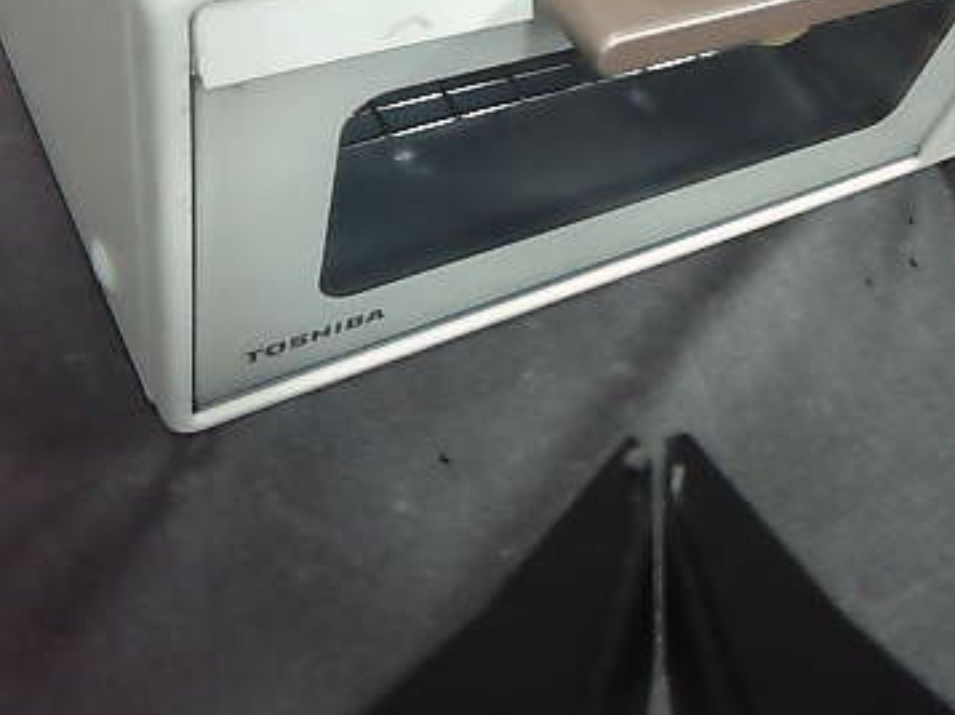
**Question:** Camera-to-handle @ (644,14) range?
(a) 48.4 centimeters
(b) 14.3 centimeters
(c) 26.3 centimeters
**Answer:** c

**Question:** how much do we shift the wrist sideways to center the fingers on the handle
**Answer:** Left: 0.3 centimeters.

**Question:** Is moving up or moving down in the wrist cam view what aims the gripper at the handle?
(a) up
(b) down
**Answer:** a

